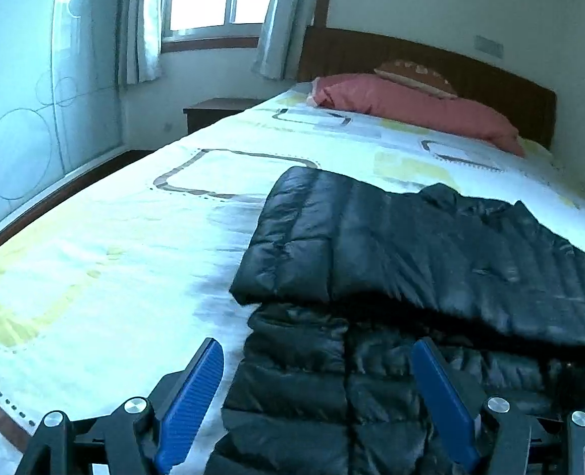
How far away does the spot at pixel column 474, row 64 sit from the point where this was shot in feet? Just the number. 4.2
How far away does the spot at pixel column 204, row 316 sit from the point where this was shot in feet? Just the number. 0.7
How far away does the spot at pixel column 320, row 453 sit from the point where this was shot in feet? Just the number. 0.4
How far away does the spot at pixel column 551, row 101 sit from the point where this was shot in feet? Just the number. 4.0
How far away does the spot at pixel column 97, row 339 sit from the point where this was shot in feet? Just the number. 0.6
